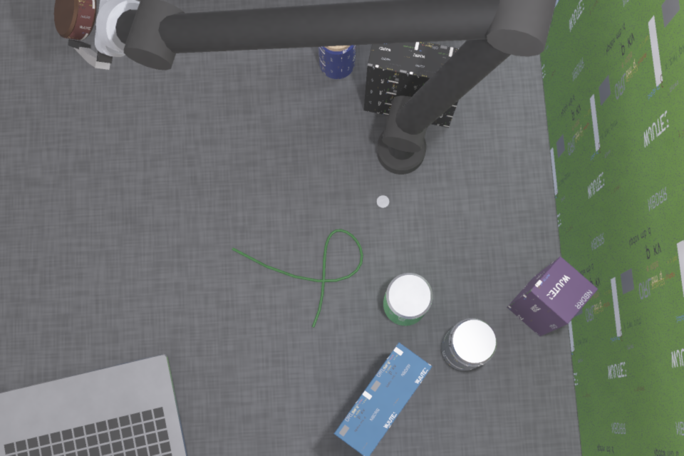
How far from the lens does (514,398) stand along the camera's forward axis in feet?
5.196

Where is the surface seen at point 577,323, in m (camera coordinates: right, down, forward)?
(0.551, 0.223, 2.231)

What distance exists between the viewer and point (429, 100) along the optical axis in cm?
132.9

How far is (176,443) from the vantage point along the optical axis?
1.555m

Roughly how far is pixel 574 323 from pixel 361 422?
3.384 ft

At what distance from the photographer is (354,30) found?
110.6cm

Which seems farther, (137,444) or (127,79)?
(127,79)

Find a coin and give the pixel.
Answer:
(382, 201)

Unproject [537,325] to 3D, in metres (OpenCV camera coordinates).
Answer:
(0.319, 0.160, 1.556)

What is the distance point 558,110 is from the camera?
2.298m

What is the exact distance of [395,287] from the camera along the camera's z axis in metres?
1.510

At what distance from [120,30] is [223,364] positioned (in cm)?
59.8

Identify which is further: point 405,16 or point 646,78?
point 646,78

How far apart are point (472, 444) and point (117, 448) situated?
22.90 inches

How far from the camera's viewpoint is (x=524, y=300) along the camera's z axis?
4.875ft

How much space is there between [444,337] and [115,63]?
0.756 meters

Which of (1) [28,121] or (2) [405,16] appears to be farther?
(1) [28,121]

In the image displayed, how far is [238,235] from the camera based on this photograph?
163.9 cm
